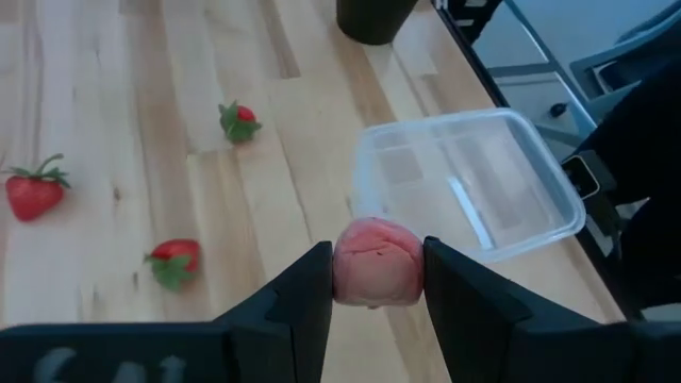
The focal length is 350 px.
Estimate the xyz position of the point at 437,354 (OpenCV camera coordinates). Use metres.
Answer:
(0.076, 0.130, 0.280)

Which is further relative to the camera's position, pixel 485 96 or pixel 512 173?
pixel 485 96

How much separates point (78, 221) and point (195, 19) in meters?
0.259

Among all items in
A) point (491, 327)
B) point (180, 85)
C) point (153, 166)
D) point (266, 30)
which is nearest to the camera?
point (491, 327)

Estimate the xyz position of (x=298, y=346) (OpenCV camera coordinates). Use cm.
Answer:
(-0.8, 2.8, 6.3)

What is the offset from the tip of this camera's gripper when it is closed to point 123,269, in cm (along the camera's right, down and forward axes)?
(-17.8, 3.8, 15.1)

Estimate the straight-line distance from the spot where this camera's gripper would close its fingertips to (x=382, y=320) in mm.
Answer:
194

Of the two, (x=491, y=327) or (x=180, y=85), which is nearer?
(x=491, y=327)

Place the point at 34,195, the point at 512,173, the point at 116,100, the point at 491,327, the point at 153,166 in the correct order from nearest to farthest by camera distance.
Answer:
the point at 491,327 → the point at 34,195 → the point at 153,166 → the point at 116,100 → the point at 512,173

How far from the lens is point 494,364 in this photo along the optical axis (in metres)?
0.064

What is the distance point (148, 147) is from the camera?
0.310 meters

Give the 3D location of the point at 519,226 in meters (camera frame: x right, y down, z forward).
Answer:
(0.181, 0.032, 0.353)

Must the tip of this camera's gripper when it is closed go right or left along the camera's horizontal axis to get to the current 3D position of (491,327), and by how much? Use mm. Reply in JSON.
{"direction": "right", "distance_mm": 17}

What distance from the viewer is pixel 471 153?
0.386 metres

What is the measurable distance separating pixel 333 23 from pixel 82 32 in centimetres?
27.6

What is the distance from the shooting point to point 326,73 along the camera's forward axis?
397mm

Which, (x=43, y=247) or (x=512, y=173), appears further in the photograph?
(x=512, y=173)

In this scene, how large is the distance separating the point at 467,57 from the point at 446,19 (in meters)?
0.077

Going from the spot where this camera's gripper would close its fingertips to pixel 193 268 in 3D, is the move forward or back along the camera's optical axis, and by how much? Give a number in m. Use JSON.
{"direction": "forward", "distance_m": 0.147}

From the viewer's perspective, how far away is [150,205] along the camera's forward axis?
0.942ft

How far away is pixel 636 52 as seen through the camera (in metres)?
1.083

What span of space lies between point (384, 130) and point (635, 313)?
0.305 metres

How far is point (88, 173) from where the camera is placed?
0.289 m

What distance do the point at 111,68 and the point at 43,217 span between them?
0.531 feet

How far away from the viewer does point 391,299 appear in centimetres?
10.4

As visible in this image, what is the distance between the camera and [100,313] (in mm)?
245

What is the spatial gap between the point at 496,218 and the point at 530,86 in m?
1.763
